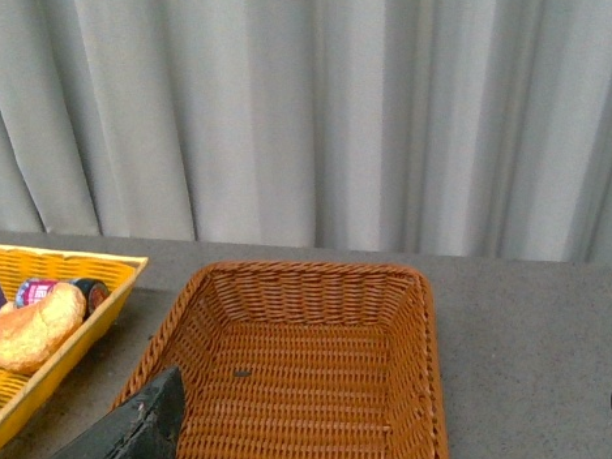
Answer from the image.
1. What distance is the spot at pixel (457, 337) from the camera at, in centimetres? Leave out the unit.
53.2
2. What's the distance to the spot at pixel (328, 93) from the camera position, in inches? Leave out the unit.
25.7
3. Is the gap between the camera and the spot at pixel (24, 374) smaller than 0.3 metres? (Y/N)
N
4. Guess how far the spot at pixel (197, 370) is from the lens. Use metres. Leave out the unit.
0.475
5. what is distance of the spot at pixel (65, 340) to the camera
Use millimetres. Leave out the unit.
494
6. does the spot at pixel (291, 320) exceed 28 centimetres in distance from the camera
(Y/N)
Y
